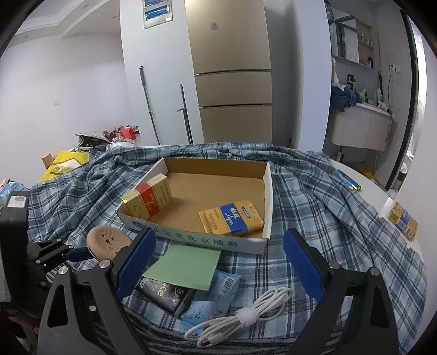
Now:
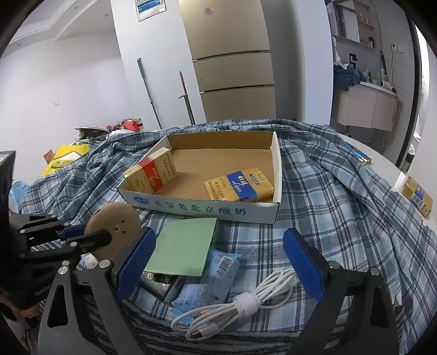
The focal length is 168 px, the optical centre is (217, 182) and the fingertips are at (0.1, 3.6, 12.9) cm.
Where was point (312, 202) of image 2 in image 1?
[303, 228]
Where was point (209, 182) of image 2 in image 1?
[203, 212]
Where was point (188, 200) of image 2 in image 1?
[184, 231]
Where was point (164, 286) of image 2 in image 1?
[174, 302]
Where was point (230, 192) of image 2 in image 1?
[223, 224]
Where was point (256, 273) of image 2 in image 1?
[253, 291]
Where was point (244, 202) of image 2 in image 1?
[235, 236]
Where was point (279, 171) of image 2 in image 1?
[271, 203]
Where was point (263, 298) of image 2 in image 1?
[261, 312]
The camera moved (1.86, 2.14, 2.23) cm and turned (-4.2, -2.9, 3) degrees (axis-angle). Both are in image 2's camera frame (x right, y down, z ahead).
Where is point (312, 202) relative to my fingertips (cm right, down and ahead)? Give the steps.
Match in image 1: (303, 228)
Lens distortion: too large to triangulate
Estimated depth ≈ 20.8 cm
Right of the camera ≈ 13.2 cm
Down from the camera ≈ 2.8 cm
From the fingertips = (right, down, depth) - fingertips = (13.2, 2.8, 20.8) - (0.1, 3.6, 12.9) = (13.1, -0.8, 7.9) cm
Between the fingers? no
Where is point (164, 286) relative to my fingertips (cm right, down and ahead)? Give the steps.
Match in image 1: (174, 302)
Lens distortion: large, but it mostly cancels out here
Corrected for the turn = (174, 302) rotated by (4.2, 2.9, -3) degrees = (190, 285)
Shift in x = 190 - 164 = 26 px
Pixels from centre = 190 - 217 = -27 px
Depth = (focal length * move right - pixels from centre * move ahead) / shift = (168 * 1.86 - (-27) * 2.23) / 26 = (312.48 - (-60.21)) / 26 = 372.69 / 26 = 14.3 cm
Right of the camera ≈ -5.5 cm
Down from the camera ≈ 10.8 cm
From the fingertips = (right, down, depth) - fingertips = (-5.5, 10.8, 14.3) - (0.1, 3.6, 12.9) = (-5.6, 7.2, 1.4) cm
Between the fingers? no
